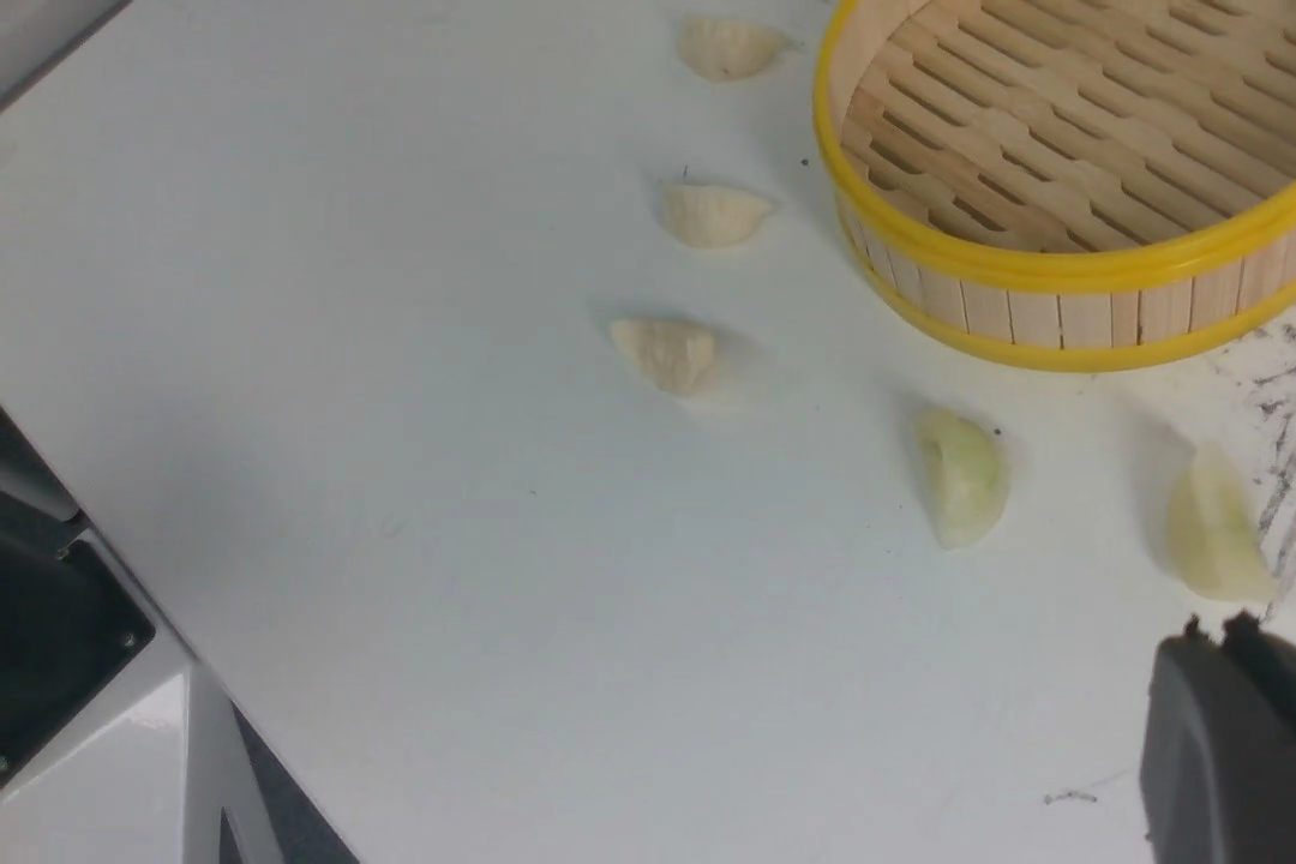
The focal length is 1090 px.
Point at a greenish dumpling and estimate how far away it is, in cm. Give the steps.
Position in the image: (1215, 527)
Opposite edges: (1186, 466), (1229, 601)
Span in the image = √((1229 − 1186)² + (601 − 466)²) = 142 px
Physical span ≈ 4.7 cm
Distance = focal length × physical span ÷ span in the image = 1090 × 4.7 ÷ 142 = 36.1 cm
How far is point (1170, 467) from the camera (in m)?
0.403
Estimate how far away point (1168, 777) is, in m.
0.094
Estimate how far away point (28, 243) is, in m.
0.676
